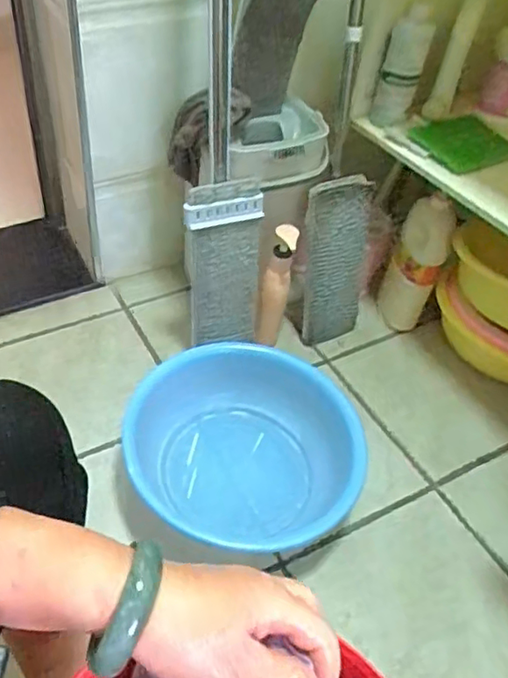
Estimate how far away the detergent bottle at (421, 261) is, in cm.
117.0
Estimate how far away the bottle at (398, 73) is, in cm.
101.2
